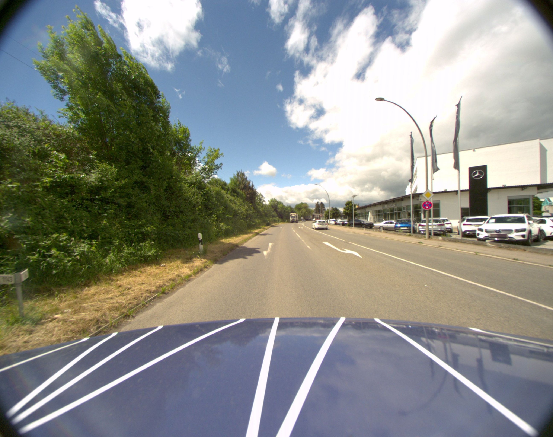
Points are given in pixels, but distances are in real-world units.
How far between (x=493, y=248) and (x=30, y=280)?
1638cm

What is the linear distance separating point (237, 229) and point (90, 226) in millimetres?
13028

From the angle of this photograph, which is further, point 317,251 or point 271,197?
point 271,197

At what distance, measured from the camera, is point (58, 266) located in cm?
407

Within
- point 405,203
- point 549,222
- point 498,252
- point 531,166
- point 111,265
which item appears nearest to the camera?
point 111,265

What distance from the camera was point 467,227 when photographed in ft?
46.7

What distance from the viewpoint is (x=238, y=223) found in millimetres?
20922

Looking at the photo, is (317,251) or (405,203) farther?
(405,203)

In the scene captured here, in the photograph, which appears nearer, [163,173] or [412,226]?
[163,173]

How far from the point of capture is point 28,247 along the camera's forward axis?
3.93 m

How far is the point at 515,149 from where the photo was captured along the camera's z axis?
2498cm

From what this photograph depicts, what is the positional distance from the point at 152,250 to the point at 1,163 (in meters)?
4.28

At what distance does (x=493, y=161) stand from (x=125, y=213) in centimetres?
4022

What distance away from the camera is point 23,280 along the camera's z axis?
12.1 feet

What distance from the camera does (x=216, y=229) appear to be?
14309 mm

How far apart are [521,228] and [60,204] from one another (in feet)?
63.3

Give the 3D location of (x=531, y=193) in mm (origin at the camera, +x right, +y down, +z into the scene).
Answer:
(31920, -3442, 24428)

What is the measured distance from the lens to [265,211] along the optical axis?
1916 inches

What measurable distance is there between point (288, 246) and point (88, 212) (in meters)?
8.93

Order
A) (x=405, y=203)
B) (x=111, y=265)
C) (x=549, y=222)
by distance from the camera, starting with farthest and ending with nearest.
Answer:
1. (x=405, y=203)
2. (x=549, y=222)
3. (x=111, y=265)

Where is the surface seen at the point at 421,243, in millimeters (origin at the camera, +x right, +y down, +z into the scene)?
(9556, 1486, 12889)

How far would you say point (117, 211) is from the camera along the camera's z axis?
7438 mm

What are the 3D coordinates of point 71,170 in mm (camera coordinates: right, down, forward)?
(-7255, -1769, 6835)
